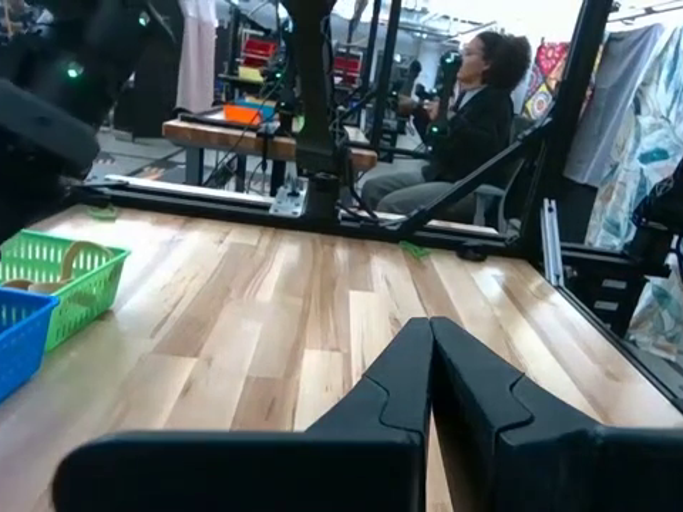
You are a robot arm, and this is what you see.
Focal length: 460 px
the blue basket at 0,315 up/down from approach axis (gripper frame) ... 9.5cm down.
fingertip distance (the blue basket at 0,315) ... 36.8cm.
